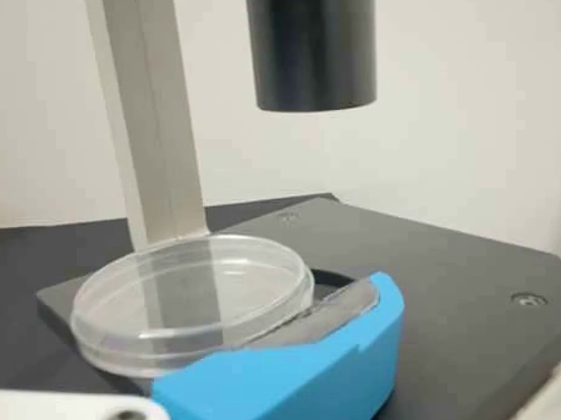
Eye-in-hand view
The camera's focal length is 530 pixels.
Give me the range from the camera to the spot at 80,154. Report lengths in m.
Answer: Its depth is about 0.731 meters.
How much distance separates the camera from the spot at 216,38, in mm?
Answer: Roughly 687 millimeters from the viewpoint.
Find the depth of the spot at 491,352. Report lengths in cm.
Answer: Its depth is about 15.8 centimeters.
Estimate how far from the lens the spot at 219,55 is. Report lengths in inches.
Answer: Around 27.3 inches.
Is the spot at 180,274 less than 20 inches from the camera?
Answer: Yes
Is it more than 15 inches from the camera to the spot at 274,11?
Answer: No
